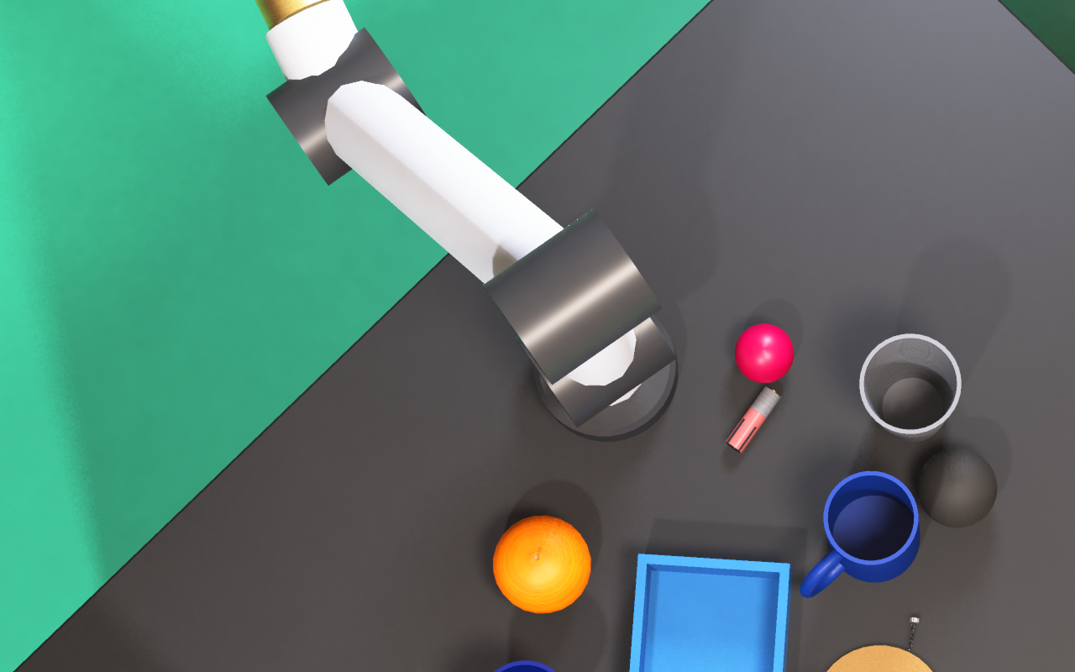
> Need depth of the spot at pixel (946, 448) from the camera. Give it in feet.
Looks like 9.8ft.
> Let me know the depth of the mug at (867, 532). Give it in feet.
Its depth is about 9.7ft.
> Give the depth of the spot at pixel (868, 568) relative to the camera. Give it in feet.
The depth is 9.4ft.
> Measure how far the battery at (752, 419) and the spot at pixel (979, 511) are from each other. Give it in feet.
They're about 0.6ft apart.
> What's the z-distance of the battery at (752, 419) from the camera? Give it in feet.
The depth is 9.8ft.
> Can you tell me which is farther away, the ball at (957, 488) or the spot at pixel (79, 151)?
My answer is the spot at pixel (79, 151).
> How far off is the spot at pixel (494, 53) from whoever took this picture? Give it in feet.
About 13.0ft from the camera.
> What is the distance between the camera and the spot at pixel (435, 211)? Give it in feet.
Around 8.9ft.
